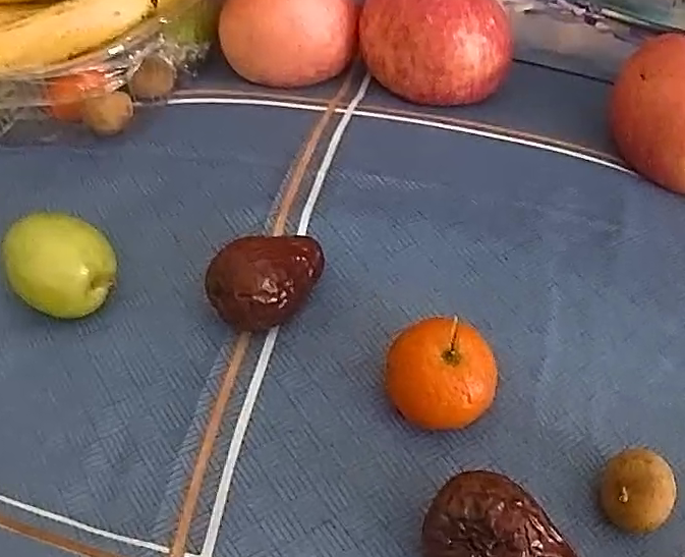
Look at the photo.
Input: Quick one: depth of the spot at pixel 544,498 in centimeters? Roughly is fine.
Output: Close to 19 cm.
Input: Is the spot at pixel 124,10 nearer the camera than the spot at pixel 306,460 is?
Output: No.
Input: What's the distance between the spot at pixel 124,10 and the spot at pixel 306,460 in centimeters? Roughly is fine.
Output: I get 24 cm.
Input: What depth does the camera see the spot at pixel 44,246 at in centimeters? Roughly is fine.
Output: The depth is 22 cm.
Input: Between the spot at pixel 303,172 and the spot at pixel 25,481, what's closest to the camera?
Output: The spot at pixel 25,481 is nearer the lens.
